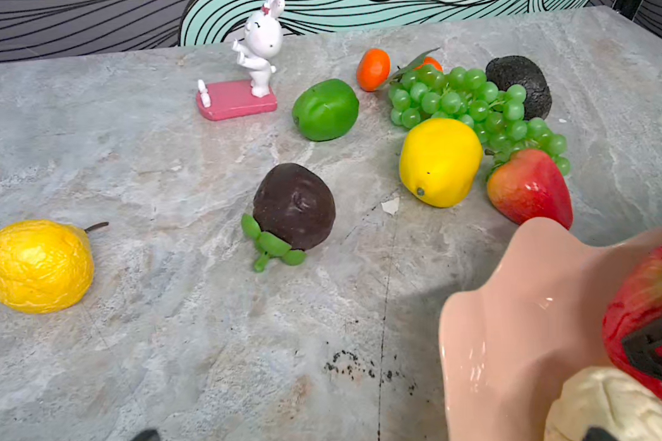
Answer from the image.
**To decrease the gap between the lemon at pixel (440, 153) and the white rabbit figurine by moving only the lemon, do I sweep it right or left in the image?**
Left

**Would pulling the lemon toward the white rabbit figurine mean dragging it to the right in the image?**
No

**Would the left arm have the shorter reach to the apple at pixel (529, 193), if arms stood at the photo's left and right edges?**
No

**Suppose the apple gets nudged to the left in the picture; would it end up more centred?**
Yes

